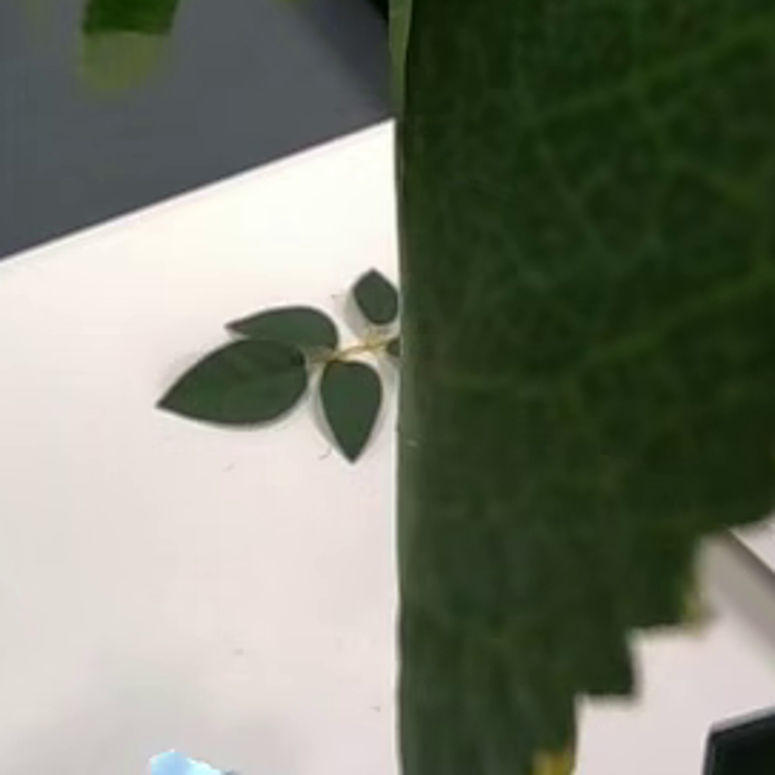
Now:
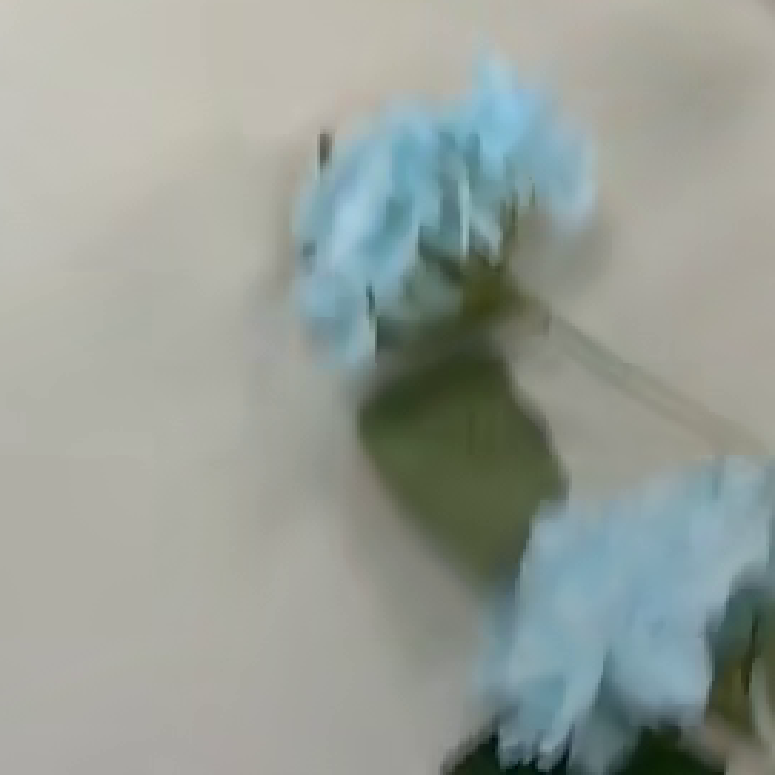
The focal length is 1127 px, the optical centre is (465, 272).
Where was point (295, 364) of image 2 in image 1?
out of view
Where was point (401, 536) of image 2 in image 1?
out of view
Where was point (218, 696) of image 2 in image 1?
out of view
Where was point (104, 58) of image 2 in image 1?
out of view
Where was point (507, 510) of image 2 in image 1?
out of view
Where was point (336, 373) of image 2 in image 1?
out of view
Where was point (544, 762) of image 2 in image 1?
out of view
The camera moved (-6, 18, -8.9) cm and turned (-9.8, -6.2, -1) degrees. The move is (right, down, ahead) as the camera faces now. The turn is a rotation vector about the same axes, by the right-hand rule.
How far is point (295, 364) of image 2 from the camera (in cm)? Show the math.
Same point in image 1: out of view, so can't triangulate
Depth ~ 44.9 cm
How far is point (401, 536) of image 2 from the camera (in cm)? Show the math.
Same point in image 1: out of view, so can't triangulate
Depth ~ 42.5 cm
